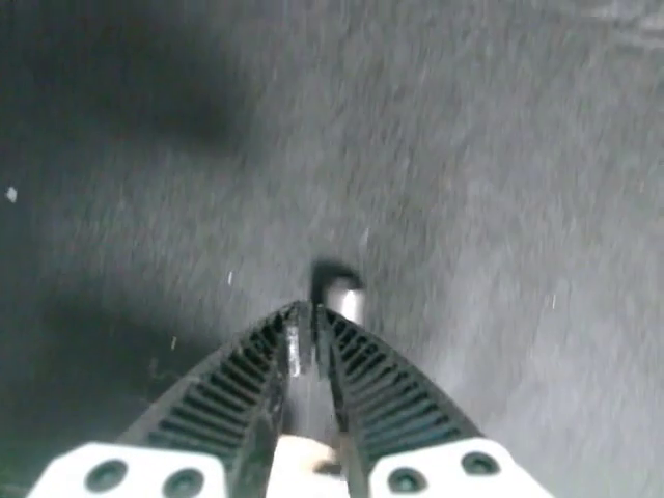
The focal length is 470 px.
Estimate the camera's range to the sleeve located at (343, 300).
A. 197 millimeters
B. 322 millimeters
A.
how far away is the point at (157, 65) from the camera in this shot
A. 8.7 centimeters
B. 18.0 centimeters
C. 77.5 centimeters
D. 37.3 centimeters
B.
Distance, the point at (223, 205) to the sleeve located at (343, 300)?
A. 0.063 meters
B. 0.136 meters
A.
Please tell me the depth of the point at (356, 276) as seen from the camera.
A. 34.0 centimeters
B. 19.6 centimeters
B.
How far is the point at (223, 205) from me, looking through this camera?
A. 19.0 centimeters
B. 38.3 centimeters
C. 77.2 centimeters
A.
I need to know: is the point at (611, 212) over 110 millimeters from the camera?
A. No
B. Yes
B.
